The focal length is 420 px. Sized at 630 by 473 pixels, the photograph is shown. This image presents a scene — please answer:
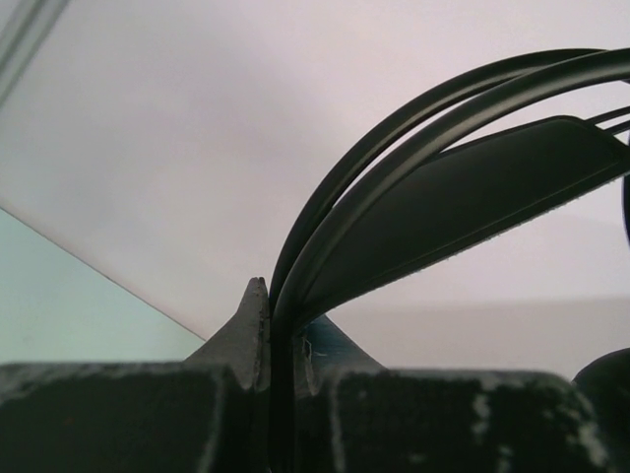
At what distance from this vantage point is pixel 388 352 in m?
0.851

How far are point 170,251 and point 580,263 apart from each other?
2.278 ft

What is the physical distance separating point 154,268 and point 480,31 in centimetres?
59.6

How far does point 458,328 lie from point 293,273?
0.795 metres

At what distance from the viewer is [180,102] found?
0.561 metres

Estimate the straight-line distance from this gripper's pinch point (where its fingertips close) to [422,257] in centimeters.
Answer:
7.0

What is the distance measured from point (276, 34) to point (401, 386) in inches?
21.78

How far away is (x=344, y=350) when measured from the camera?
0.280 feet

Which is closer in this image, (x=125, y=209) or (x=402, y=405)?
(x=402, y=405)

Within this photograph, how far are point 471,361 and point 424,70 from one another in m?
0.597

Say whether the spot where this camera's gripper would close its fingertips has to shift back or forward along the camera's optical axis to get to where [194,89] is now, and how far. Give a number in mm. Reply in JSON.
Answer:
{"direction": "forward", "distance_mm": 403}

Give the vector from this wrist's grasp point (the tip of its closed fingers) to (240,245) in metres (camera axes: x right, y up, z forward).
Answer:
(-0.112, 0.002, 0.545)

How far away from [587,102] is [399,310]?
0.431 meters

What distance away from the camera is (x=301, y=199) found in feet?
2.140

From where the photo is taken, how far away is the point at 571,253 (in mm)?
729

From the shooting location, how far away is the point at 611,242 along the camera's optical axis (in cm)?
72.0

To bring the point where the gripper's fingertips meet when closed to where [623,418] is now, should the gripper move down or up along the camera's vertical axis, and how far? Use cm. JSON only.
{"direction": "down", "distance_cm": 5.3}

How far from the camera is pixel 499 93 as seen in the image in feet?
0.296

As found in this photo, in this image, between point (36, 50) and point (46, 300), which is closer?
point (36, 50)

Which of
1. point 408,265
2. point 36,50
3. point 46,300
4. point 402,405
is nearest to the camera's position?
point 402,405

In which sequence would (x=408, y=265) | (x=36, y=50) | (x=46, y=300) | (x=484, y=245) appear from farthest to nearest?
(x=484, y=245) > (x=46, y=300) > (x=36, y=50) > (x=408, y=265)

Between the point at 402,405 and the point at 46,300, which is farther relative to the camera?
the point at 46,300

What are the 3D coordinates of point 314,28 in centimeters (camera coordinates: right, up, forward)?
(-0.1, 25.4, 51.6)

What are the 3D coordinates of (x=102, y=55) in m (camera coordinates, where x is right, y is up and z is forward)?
(-0.272, 0.231, 0.523)

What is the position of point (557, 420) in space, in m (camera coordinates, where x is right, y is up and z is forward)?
(0.018, -0.014, 0.033)

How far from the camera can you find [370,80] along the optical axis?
1.813 feet

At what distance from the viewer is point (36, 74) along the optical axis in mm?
530
